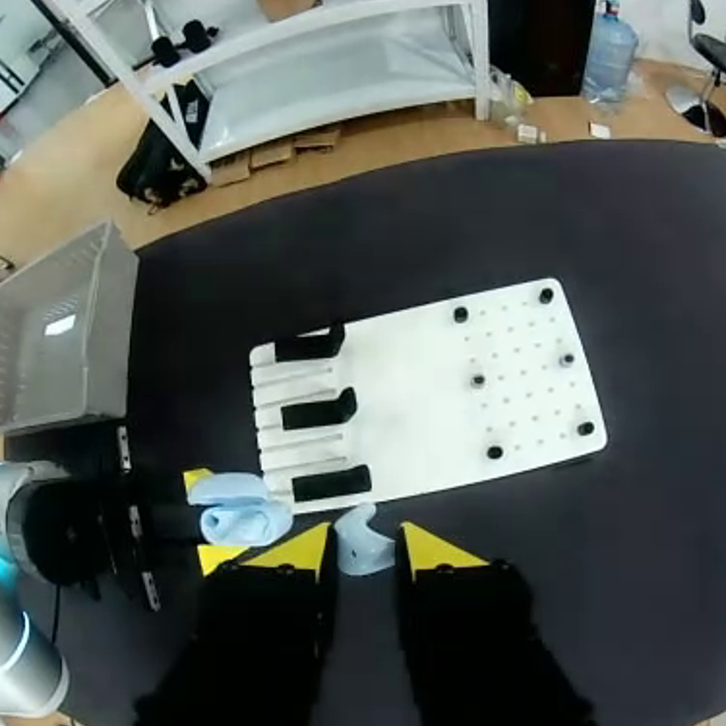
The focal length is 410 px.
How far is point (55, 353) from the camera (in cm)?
45.6
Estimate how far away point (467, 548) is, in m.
0.31
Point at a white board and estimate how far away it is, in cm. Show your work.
Location: (448, 390)
Edges: (402, 312), (442, 488)
Apparent size = √((442 − 402)² + (488 − 312)²) = 180 px
Real size ≈ 15.5 cm
Depth = focal length × real size / apparent size = 410 × 15.5 / 180 = 35.3 cm
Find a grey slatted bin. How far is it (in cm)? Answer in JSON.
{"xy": [51, 345], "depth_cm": 46.2}
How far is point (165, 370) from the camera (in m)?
0.40
